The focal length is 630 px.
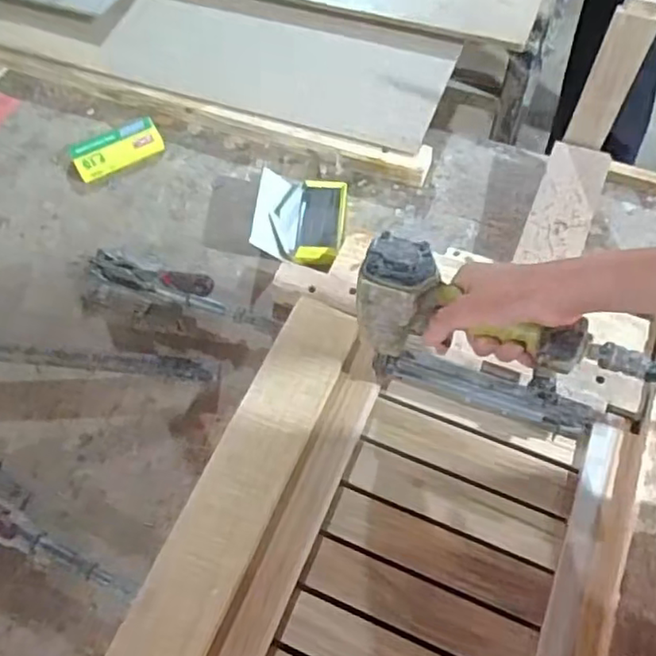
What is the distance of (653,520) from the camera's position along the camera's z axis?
57.4 cm

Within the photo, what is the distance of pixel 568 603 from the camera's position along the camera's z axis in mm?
566

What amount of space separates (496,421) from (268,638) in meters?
0.303

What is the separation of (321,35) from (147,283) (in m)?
0.489

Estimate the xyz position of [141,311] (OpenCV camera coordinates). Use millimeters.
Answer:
(-226, -20, 761)

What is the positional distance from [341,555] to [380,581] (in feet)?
0.139

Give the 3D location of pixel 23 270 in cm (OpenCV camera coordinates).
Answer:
(-39.2, -7.4, 80.8)

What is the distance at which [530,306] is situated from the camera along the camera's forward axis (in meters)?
0.495

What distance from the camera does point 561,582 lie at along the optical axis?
576 mm

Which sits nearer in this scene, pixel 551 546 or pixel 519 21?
pixel 551 546

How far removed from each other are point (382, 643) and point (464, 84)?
2.981ft

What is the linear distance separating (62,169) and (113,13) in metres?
0.300

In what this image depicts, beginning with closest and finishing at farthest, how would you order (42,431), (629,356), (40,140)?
(629,356), (42,431), (40,140)

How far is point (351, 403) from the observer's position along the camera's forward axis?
661 mm

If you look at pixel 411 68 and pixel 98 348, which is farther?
pixel 411 68

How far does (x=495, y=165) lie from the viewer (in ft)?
2.855

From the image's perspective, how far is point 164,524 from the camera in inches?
24.87

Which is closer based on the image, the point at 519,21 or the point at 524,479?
the point at 524,479

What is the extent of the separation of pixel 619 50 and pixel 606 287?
37.6cm

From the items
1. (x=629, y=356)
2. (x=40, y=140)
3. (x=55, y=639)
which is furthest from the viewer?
(x=40, y=140)

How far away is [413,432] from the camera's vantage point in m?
0.649

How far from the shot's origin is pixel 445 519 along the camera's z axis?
1.990ft

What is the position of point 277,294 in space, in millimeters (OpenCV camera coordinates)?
(-59, -40, 741)
